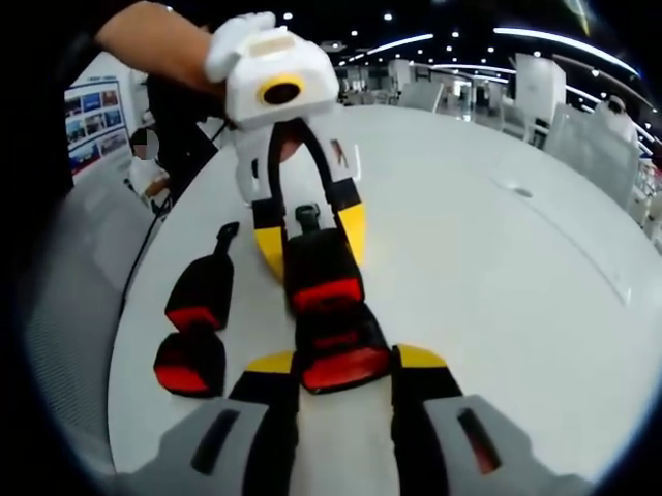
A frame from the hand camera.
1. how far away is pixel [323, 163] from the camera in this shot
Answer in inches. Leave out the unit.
6.1
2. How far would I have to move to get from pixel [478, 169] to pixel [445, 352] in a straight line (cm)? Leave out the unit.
35.7
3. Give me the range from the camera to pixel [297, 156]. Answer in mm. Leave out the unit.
443
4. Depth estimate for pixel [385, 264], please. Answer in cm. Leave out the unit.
18.3
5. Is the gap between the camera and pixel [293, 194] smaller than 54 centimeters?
Yes.
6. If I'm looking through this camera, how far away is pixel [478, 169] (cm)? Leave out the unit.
32.5
